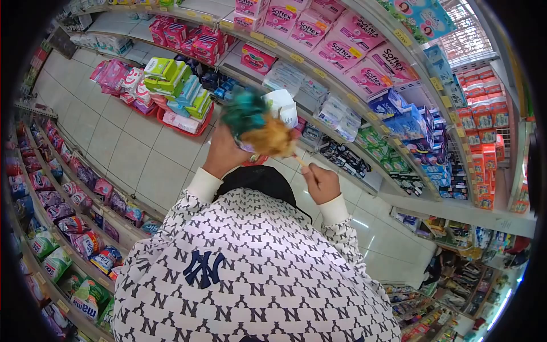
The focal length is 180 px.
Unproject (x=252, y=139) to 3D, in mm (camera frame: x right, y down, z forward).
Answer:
(-37, -59, 302)

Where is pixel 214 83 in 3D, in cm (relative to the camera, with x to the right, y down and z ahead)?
(-38.1, -57.5, 98.0)

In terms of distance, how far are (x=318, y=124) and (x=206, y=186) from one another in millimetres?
763

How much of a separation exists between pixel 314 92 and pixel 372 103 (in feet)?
1.28

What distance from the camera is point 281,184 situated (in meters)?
0.50

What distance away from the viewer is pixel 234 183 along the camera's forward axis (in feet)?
1.58

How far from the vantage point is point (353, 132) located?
88.8 centimetres

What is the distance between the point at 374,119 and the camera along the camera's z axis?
62.8cm

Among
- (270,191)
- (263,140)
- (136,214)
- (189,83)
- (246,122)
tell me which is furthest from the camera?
(136,214)

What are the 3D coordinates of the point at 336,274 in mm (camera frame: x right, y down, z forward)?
(98, 157, 228)

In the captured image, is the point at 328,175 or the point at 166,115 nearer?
the point at 328,175

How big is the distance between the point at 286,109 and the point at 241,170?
0.23m

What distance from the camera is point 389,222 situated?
1.68m

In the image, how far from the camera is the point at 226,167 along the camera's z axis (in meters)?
0.35

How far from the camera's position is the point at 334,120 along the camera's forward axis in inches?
33.13

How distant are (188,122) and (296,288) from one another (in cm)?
104.0

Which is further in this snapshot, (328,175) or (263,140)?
(328,175)

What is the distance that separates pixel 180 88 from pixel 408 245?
115.68 inches

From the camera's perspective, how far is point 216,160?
33.9cm

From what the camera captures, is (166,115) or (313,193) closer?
(313,193)

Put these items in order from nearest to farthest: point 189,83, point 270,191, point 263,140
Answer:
1. point 263,140
2. point 270,191
3. point 189,83

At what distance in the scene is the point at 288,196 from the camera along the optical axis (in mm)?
508

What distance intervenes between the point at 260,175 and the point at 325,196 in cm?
19.6
